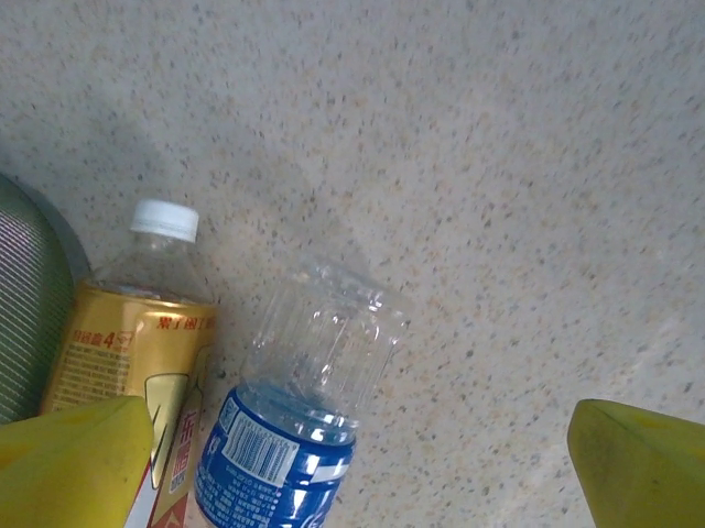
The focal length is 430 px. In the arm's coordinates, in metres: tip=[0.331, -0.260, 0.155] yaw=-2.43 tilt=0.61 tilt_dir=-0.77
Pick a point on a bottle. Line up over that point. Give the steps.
Bottle: at (140, 332)
Where the gripper would land: (375, 362)
Gap right in the picture ≈ -0.098 m
Gap up in the picture ≈ 0.015 m
Picture right, in the arm's axes = (cos(yaw), sin(yaw)) = (cos(-2.43), sin(-2.43)) = (-0.757, -0.653)
Picture up, in the arm's axes = (-sin(yaw), cos(yaw)) = (0.653, -0.757)
Move = gap right * picture right + gap up * picture up = -0.098 * (-0.757, -0.653) + 0.015 * (0.653, -0.757) = (0.084, 0.053) m
New position = tip + move = (0.331, -0.260) + (0.084, 0.053) = (0.415, -0.207) m
Distance to move = sqrt(0.084^2 + 0.053^2) = 0.099 m
Lined up already (within 0.02 m)? 0.099 >= 0.02, so no
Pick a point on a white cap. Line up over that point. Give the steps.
White cap: at (158, 217)
Where the gripper would land: (375, 362)
Gap right in the picture ≈ -0.101 m
Gap up in the picture ≈ 0.070 m
Picture right, in the arm's axes = (cos(yaw), sin(yaw)) = (cos(-2.43), sin(-2.43)) = (-0.757, -0.653)
Picture up, in the arm's axes = (-sin(yaw), cos(yaw)) = (0.653, -0.757)
Move = gap right * picture right + gap up * picture up = -0.101 * (-0.757, -0.653) + 0.070 * (0.653, -0.757) = (0.122, 0.013) m
New position = tip + move = (0.331, -0.260) + (0.122, 0.013) = (0.453, -0.247) m
Distance to move = sqrt(0.122^2 + 0.013^2) = 0.123 m
Lined up already (within 0.02 m)? 0.123 >= 0.02, so no
